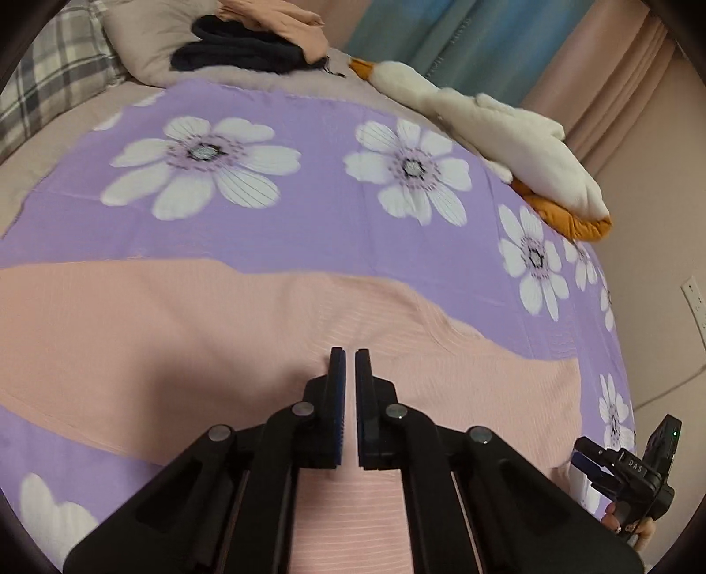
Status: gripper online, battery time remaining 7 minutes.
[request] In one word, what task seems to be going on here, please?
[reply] Folding
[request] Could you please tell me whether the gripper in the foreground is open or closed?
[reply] The gripper is slightly open, with a narrow gap between its jaws.
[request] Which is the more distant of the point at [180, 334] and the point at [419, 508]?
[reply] point at [180, 334]
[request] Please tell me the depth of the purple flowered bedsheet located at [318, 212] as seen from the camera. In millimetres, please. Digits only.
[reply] 288
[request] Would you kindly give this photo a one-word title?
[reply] Laundry
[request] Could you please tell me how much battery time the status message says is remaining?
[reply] The status message says 7 minutes of battery time remain.
